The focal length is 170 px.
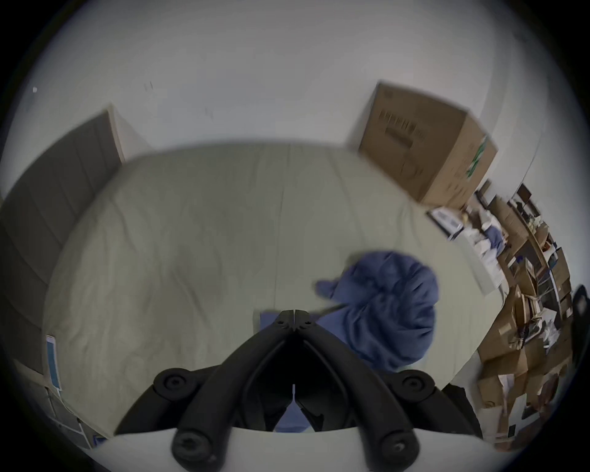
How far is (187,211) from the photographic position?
16.45 inches

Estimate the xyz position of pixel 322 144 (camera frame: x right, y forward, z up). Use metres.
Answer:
(0.162, 0.941, 0.552)

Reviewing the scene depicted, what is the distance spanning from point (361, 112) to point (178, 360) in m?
1.302

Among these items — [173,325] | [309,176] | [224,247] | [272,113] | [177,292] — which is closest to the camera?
[173,325]

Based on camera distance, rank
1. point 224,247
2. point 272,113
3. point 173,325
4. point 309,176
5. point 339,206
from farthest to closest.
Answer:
point 272,113, point 309,176, point 339,206, point 224,247, point 173,325

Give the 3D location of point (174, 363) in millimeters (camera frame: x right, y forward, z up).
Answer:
(-200, 191, -210)

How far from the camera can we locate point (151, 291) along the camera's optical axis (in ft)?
0.861

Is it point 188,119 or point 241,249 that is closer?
point 241,249

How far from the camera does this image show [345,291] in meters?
0.329

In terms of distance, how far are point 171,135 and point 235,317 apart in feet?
3.201

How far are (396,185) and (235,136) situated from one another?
876 millimetres

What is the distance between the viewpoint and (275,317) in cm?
27.7

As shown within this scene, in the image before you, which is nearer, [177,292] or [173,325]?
[173,325]

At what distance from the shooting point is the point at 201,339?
23.1 cm

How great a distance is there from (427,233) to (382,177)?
1.237ft

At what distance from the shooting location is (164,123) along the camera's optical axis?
0.614 metres

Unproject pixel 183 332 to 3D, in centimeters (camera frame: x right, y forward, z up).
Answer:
(-19.2, 23.1, -16.4)

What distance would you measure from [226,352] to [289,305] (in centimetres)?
13.8

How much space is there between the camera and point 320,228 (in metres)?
0.442

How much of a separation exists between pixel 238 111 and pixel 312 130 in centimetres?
43.0

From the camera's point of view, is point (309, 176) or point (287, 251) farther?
point (309, 176)

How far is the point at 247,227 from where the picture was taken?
410 millimetres

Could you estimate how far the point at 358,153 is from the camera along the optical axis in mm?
961
